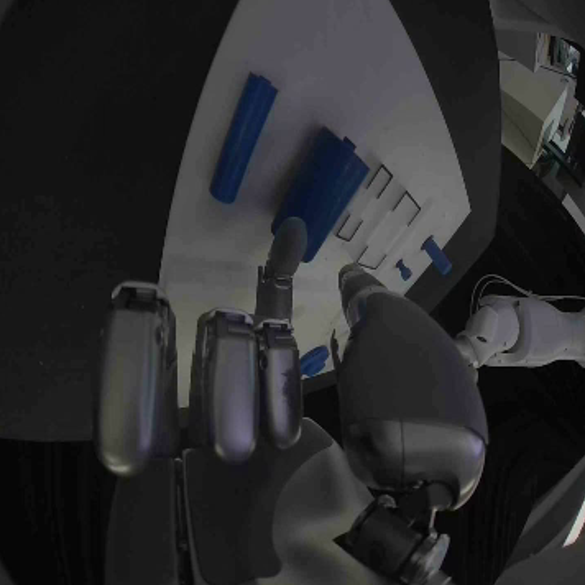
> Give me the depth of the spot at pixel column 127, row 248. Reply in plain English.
Judging by eye, the spot at pixel column 127, row 248 is 11.0 cm from the camera.
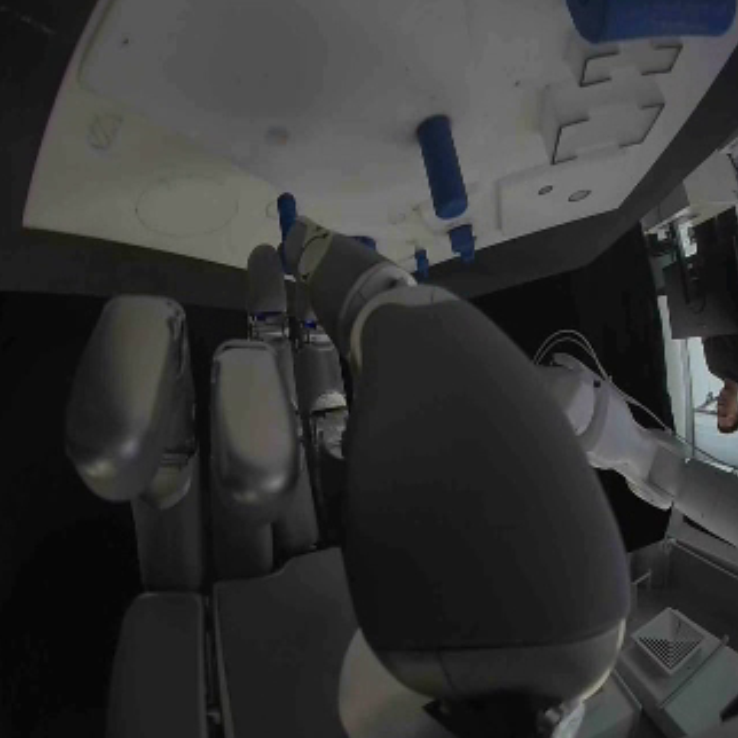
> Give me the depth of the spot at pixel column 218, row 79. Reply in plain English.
Judging by eye, the spot at pixel column 218, row 79 is 7.7 cm from the camera.
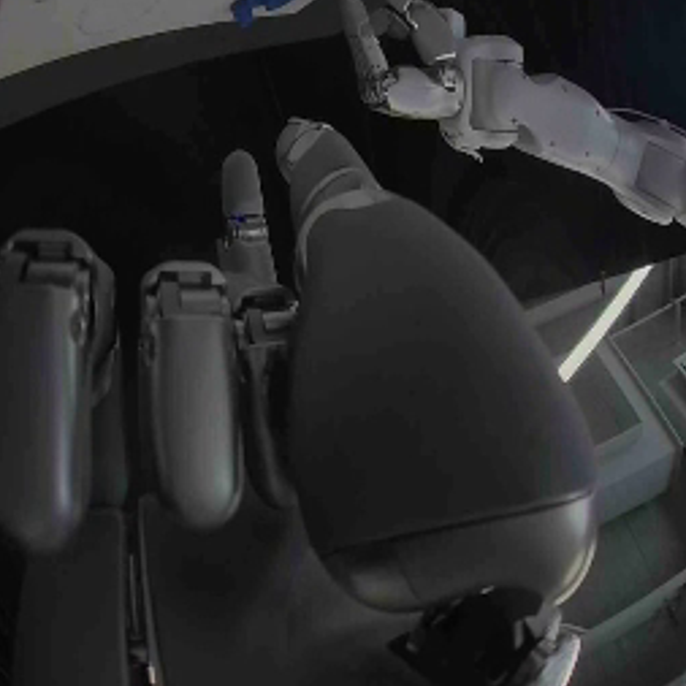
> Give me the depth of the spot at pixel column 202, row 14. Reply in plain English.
Judging by eye, the spot at pixel column 202, row 14 is 25.0 cm from the camera.
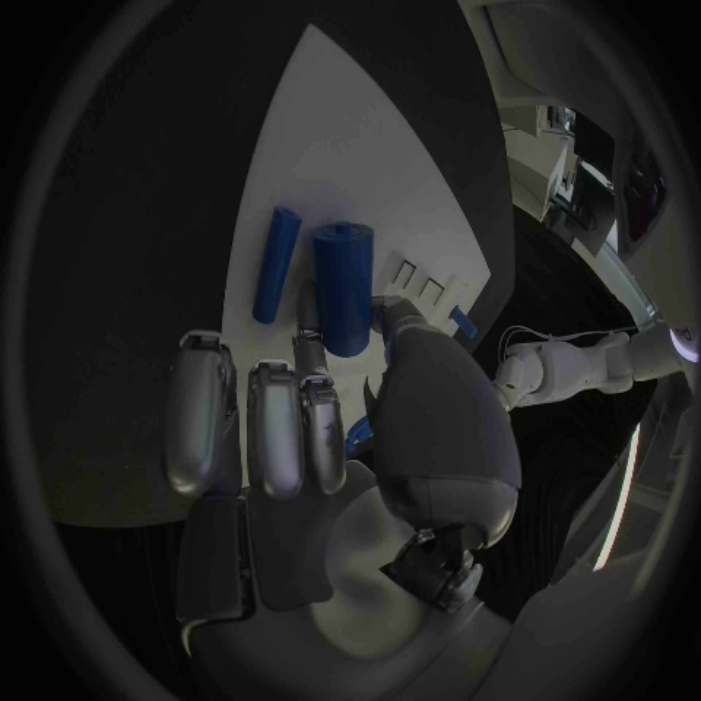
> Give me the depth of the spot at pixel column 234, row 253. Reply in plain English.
Judging by eye, the spot at pixel column 234, row 253 is 8.8 cm from the camera.
